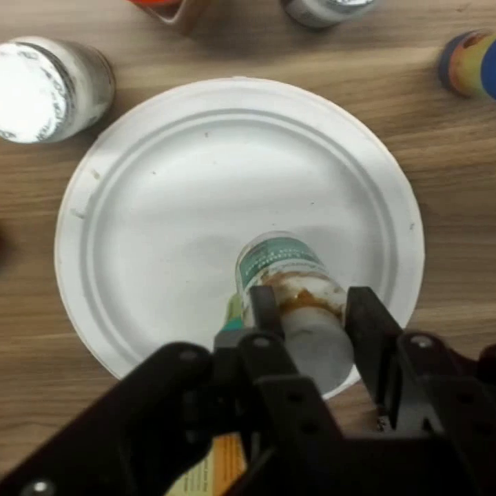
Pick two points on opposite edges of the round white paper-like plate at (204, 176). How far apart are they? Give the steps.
Real size ≈ 20.8 cm
Edge pixels: (53, 249), (409, 183)
Size in pixels = √((409 − 53)² + (249 − 183)²) = 362 px
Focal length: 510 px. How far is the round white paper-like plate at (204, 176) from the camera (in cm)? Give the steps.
Depth = focal length × real size ÷ size in pixels = 510 × 20.8 ÷ 362 = 29.3 cm
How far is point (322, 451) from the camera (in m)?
0.08
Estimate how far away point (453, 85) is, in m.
0.27
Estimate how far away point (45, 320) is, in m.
0.34
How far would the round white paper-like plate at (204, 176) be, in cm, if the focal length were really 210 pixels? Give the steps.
Depth = focal length × real size ÷ size in pixels = 210 × 20.8 ÷ 362 = 12.1 cm
